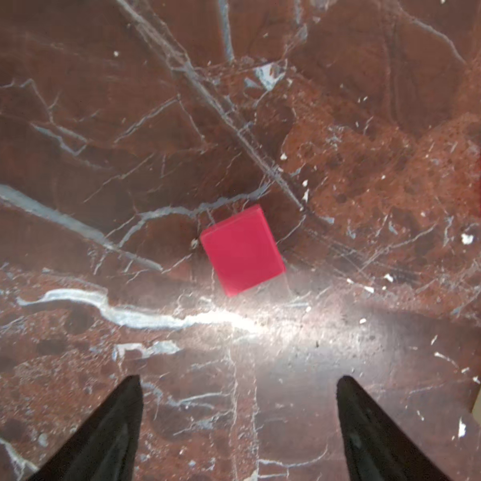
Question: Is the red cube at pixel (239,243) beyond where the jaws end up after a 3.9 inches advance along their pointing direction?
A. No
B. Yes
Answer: A. No

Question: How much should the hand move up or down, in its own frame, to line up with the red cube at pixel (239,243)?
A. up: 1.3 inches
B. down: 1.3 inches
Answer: A. up: 1.3 inches

